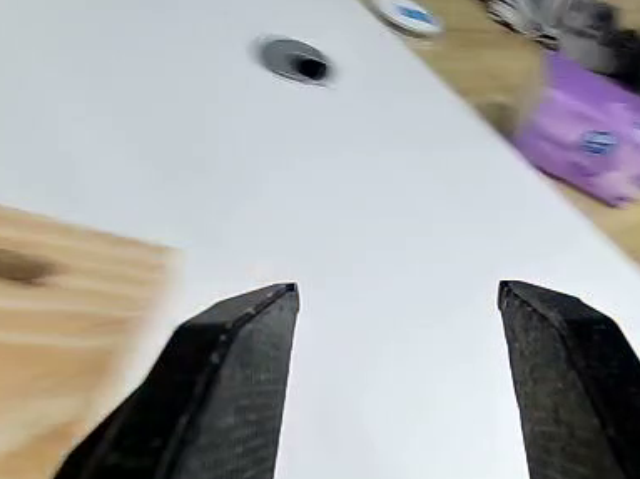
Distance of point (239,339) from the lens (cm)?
7.2
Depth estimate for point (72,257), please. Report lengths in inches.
7.6
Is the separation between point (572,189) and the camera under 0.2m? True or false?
False
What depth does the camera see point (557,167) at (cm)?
40.8
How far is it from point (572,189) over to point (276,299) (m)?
0.392
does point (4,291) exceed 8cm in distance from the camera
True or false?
True
